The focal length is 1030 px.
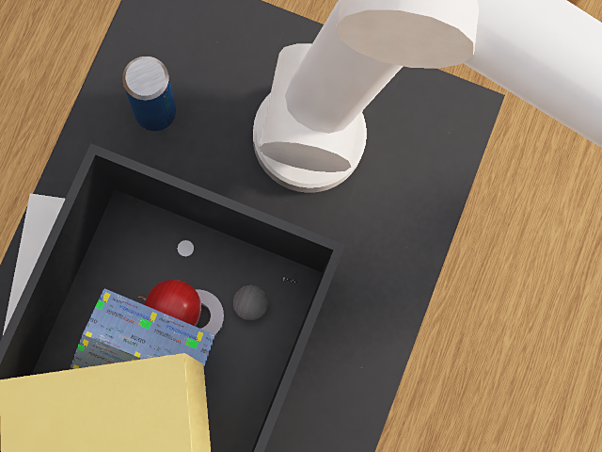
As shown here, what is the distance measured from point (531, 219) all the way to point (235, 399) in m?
1.155

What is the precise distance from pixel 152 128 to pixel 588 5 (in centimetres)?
138.0

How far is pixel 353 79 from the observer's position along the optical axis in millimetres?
950

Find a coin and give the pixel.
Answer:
(185, 248)

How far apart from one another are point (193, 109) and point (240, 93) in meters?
0.064

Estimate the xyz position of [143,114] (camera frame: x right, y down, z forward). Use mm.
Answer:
(-190, -134, 1235)

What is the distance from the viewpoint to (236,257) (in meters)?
1.277

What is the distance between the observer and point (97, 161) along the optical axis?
1.142 metres

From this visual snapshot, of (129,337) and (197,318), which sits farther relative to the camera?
(197,318)

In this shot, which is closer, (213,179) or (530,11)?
(530,11)

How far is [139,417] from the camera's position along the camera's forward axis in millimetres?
1024

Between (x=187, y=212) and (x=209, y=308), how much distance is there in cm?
11.9

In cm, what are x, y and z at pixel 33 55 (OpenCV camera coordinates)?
(-58.1, -37.1, 222.9)

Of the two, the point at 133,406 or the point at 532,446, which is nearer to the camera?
the point at 133,406

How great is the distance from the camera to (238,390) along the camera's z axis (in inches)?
49.06

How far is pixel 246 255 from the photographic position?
4.194 feet

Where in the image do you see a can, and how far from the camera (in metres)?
[150,92], 1.176 metres

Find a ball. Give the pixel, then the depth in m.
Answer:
(250, 302), 1.225 m

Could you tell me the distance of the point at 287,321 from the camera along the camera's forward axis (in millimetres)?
1265

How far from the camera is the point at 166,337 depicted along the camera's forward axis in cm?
112.2
